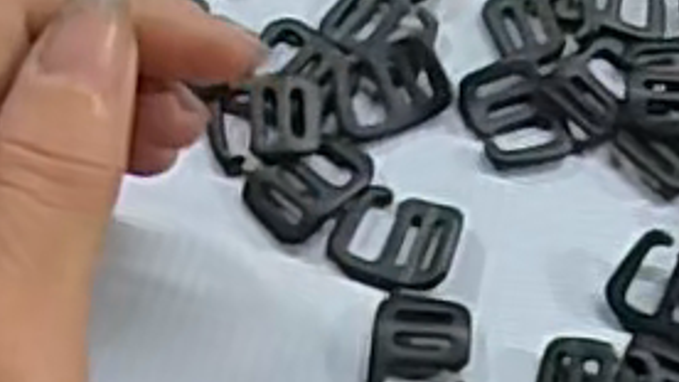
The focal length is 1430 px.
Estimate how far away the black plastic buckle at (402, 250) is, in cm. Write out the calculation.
Endpoints: (333, 225), (453, 258)
Physical size ≈ 2.3 cm
Apparent size = √((453 - 333)² + (258 - 225)²) = 124 px
Distance from the camera = focal length · physical size / apparent size = 1430 · 2.3 / 124 = 26.5 cm
